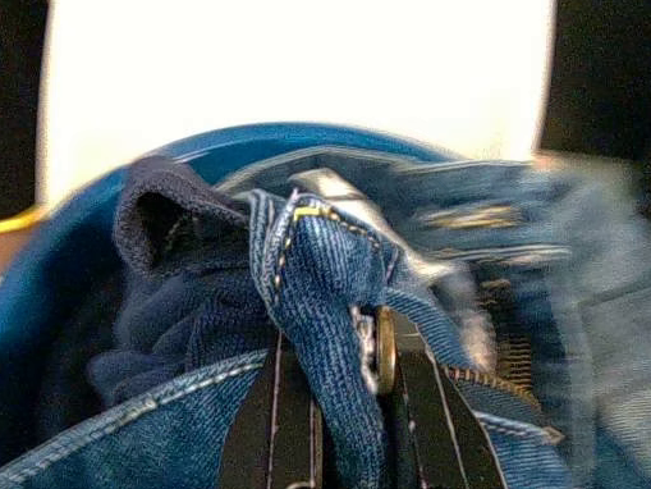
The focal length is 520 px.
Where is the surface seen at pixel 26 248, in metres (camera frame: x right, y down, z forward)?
(-0.134, 0.002, 0.229)

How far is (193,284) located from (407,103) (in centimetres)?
25.4

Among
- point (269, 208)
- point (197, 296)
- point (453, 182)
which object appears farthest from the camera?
point (453, 182)

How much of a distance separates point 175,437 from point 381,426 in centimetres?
4.8

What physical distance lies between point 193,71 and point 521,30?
0.203 m

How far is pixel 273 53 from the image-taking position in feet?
1.070

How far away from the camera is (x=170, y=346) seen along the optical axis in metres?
0.133

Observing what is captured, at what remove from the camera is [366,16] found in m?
0.315

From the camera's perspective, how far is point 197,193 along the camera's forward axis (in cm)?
12.2

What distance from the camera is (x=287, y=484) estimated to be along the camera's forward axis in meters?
0.064

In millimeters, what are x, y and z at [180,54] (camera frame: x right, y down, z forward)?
(-92, -121, 332)

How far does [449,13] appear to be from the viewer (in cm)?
31.4

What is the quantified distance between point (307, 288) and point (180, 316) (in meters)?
0.067

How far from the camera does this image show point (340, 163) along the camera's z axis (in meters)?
0.267

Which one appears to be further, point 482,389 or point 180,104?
point 180,104

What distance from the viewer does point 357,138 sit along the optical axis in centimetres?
28.0

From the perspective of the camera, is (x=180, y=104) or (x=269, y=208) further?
(x=180, y=104)

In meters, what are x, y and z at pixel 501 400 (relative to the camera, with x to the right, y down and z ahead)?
(0.041, 0.036, 0.120)

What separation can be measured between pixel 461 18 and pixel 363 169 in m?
0.129

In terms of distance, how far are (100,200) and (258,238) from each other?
19.5cm

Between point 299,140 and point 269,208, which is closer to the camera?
point 269,208

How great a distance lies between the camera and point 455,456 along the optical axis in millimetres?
68

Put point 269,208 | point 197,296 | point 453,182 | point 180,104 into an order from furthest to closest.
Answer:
point 180,104 > point 453,182 > point 197,296 > point 269,208
